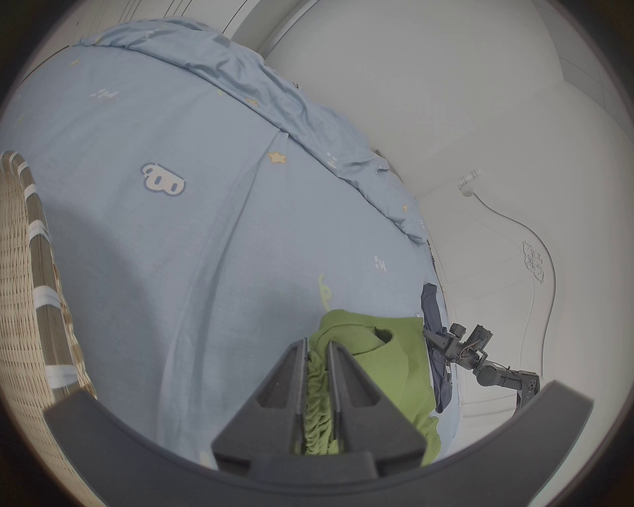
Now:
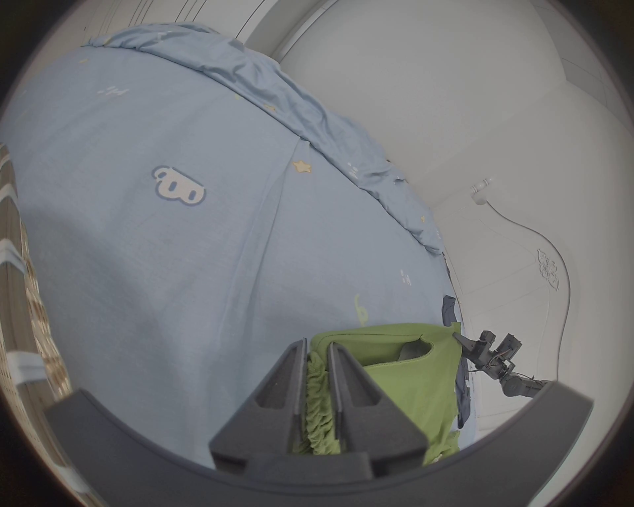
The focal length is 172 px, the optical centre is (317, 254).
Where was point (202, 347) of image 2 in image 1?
[177, 308]
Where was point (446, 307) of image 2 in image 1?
[426, 294]
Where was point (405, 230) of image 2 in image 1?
[386, 219]
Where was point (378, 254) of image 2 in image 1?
[351, 239]
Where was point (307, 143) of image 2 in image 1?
[286, 134]
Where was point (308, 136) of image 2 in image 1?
[288, 128]
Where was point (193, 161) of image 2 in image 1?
[176, 157]
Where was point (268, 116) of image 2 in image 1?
[248, 110]
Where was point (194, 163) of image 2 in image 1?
[176, 160]
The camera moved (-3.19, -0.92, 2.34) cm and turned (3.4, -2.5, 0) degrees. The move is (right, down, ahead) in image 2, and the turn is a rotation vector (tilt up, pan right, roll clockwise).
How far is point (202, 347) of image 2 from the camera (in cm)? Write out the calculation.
In image 1: (177, 308)
Lens distortion: too large to triangulate
Estimated depth ≈ 8.4 cm
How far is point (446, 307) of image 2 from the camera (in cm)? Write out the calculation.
In image 1: (426, 294)
Lens distortion: too large to triangulate
Estimated depth ≈ 48.8 cm
